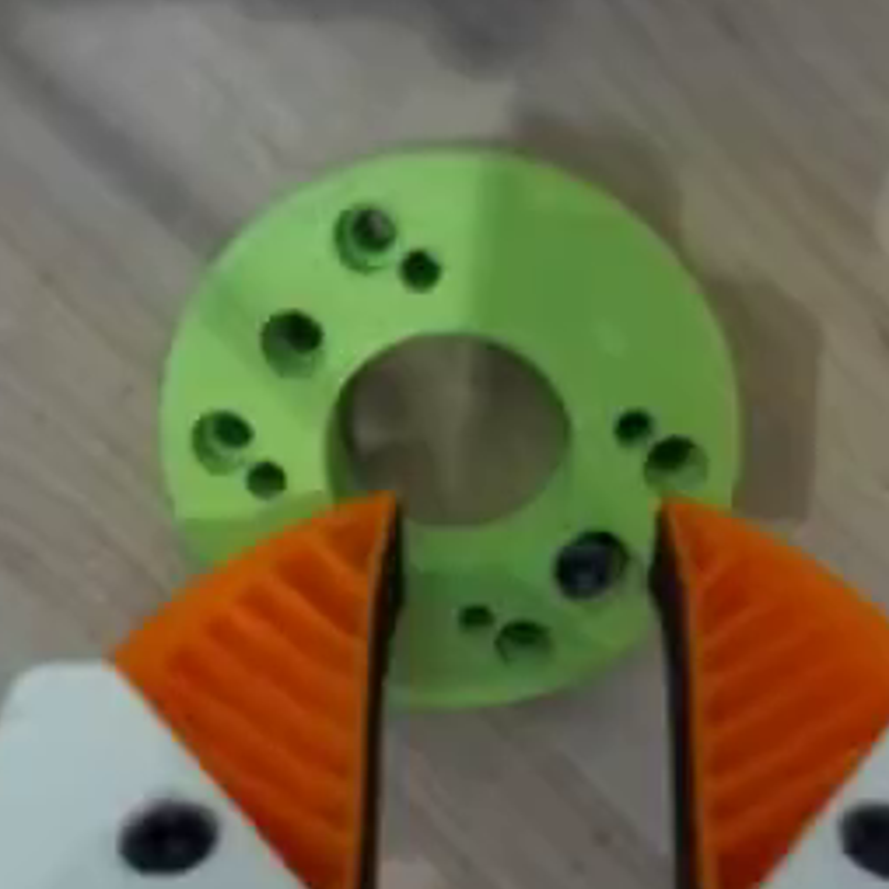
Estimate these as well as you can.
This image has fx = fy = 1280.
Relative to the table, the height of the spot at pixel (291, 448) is 0.8 inches.
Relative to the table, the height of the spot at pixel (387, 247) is 0.6 inches.
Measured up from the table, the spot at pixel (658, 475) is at 0.6 inches.
